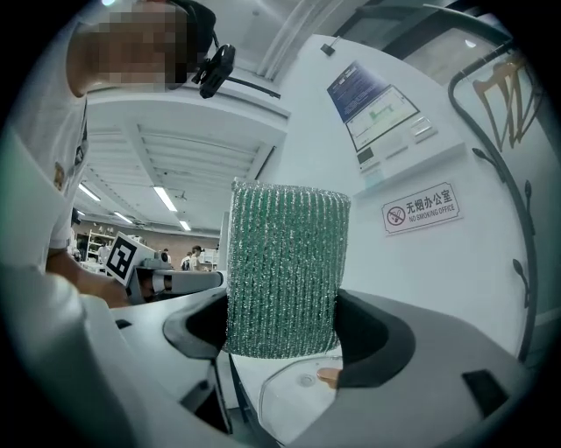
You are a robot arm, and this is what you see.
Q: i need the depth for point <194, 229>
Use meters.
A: It's about 4.54 m away.
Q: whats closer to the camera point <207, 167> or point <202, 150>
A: Point <202, 150> is the nearer one.
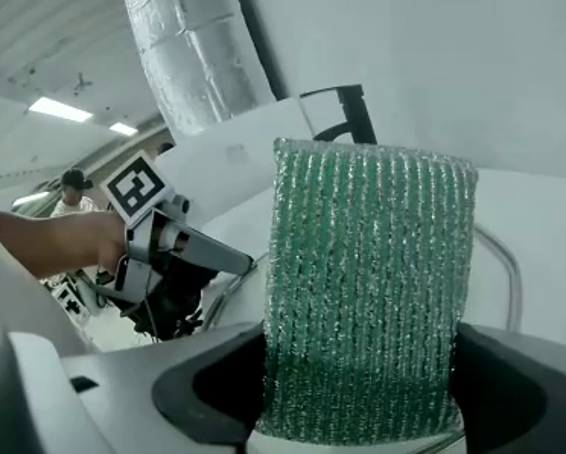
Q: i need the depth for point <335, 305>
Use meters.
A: It's about 0.09 m away.
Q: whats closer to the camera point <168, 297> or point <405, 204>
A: Point <405, 204> is the nearer one.
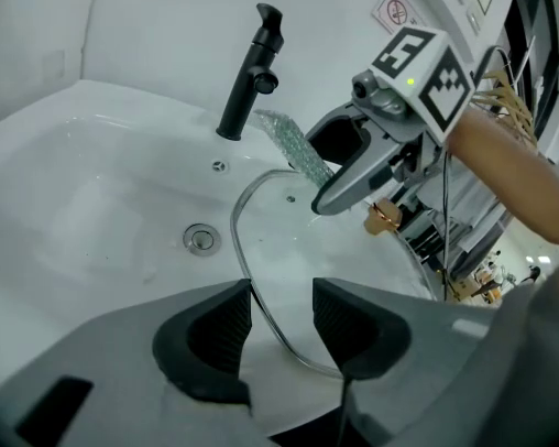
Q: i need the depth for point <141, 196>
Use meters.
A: It's about 0.24 m away.
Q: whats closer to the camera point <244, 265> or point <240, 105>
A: Point <240, 105> is the nearer one.
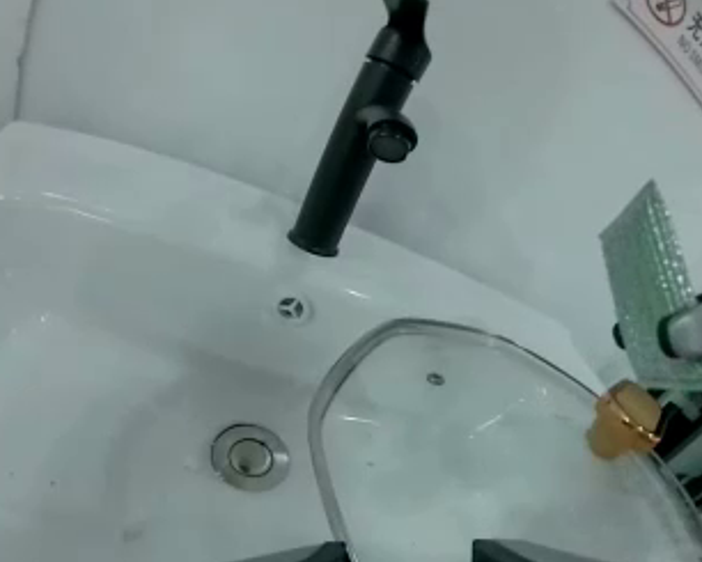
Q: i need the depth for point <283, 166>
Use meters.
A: It's about 0.37 m away.
